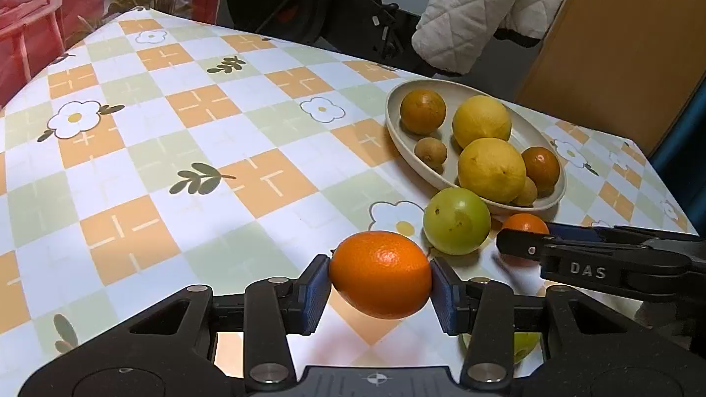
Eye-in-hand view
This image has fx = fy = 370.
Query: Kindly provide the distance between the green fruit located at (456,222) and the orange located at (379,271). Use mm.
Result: 110 mm
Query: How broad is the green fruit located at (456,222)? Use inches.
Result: 1.8 in
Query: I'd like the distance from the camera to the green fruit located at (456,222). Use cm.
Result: 23.6 cm
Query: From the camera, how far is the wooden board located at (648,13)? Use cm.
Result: 48.0 cm
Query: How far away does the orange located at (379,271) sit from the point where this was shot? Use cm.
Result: 13.9 cm
